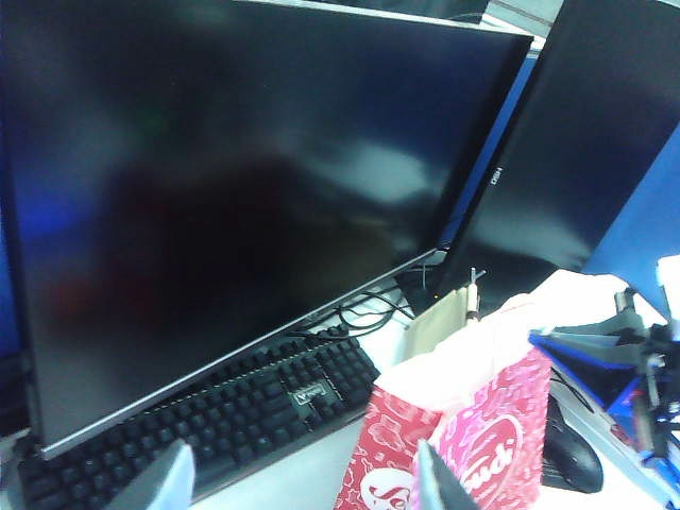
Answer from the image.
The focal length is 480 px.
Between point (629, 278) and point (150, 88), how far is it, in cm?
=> 93.9
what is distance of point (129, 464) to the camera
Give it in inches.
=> 20.0
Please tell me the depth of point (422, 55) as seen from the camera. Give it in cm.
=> 46.7
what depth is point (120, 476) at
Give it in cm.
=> 49.4
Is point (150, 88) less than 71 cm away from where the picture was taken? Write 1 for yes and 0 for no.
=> 1
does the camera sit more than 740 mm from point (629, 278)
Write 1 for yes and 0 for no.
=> 1
